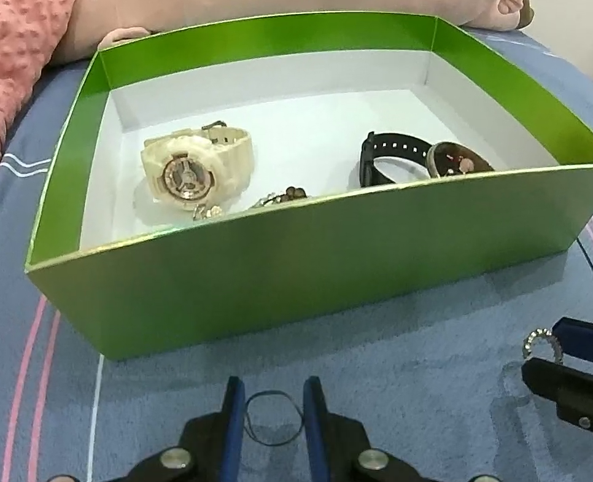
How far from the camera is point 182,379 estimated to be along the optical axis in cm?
14.7

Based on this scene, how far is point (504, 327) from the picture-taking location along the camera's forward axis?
0.164m

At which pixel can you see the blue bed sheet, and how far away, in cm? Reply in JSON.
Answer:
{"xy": [161, 369], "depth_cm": 14.9}

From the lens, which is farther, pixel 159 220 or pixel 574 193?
pixel 159 220

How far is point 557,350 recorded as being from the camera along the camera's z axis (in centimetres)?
13.5

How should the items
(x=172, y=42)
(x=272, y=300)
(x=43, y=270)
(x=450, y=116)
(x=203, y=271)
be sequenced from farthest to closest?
(x=450, y=116) → (x=172, y=42) → (x=272, y=300) → (x=203, y=271) → (x=43, y=270)

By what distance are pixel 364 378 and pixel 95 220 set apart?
0.492 feet

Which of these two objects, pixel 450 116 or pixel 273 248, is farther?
pixel 450 116

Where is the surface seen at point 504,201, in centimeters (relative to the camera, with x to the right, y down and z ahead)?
(8.5, -1.9, 13.7)

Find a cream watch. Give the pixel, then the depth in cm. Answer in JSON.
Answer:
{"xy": [189, 169], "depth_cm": 18.8}

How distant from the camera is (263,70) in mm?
272

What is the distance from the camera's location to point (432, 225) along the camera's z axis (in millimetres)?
137

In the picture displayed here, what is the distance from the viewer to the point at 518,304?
0.172m

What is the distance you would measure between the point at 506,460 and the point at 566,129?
0.187 meters

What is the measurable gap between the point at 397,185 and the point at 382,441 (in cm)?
9.6

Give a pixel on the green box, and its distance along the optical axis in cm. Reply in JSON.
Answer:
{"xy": [333, 264], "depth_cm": 13.9}

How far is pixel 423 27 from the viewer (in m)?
0.273

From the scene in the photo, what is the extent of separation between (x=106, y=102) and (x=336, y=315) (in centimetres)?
21.1

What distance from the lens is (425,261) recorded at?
0.156m

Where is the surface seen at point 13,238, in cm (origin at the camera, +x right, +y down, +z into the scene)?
(-18.8, -0.8, 20.1)

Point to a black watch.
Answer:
(419, 157)
